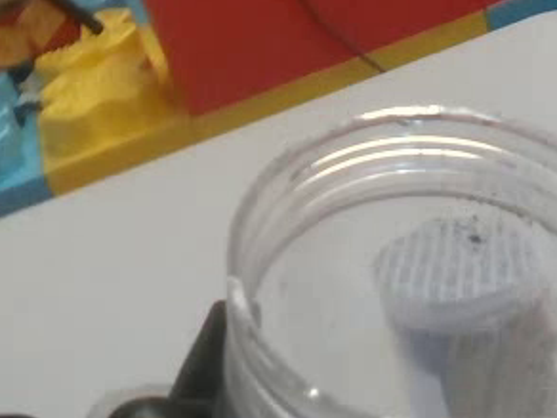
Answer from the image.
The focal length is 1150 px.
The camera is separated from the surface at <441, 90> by 30.2 inches.
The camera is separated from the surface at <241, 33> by 40.1 inches.
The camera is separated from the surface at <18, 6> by 45.8 inches.
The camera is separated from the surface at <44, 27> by 46.2 inches.
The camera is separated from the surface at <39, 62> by 46.0 inches.
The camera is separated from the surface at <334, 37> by 40.9 inches.
